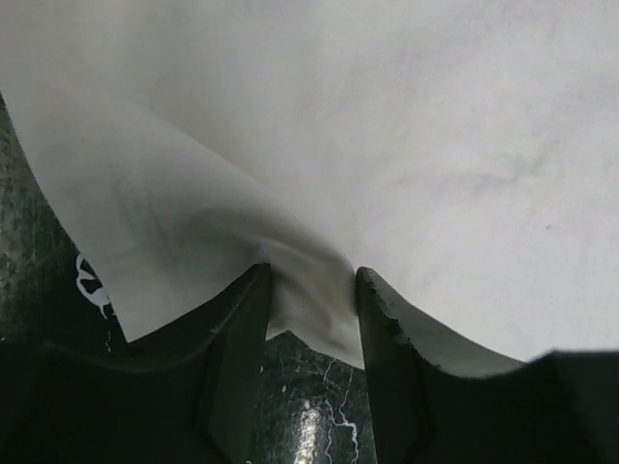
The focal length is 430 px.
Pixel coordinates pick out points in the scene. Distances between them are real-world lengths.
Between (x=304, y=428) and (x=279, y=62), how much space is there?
0.144m

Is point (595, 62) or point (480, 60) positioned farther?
point (595, 62)

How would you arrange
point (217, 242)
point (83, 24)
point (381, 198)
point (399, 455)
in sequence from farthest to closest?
point (381, 198) → point (217, 242) → point (83, 24) → point (399, 455)

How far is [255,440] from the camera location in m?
0.173

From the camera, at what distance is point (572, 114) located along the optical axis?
205 mm

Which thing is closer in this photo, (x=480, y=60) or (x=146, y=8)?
(x=146, y=8)

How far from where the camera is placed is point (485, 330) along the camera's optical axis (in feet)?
0.724

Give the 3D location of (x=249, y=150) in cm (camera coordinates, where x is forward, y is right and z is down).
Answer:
(13.7, -1.9, -2.6)

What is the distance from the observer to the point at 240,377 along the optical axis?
10.7cm

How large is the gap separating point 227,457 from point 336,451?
117 mm

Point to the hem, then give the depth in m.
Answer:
[303, 254], 0.153 m

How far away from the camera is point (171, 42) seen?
12.0 centimetres

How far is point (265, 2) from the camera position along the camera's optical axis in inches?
5.02

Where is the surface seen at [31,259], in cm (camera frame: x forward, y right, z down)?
(12.1, -7.8, 0.8)

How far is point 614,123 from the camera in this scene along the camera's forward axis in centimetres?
22.2

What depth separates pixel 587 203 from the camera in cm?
23.0

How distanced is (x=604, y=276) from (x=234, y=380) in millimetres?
254

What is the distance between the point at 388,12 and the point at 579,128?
128 mm
